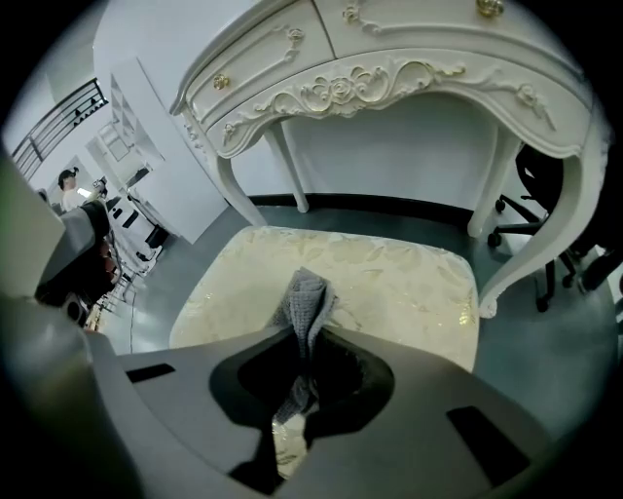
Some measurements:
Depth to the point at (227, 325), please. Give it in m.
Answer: 0.133 metres.
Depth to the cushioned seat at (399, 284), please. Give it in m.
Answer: 0.108 metres.
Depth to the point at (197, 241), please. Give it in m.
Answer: 1.237 metres.
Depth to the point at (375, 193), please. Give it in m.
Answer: 0.683 metres.
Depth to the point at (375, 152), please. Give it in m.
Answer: 0.529 metres.
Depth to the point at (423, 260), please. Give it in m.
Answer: 0.113 metres.
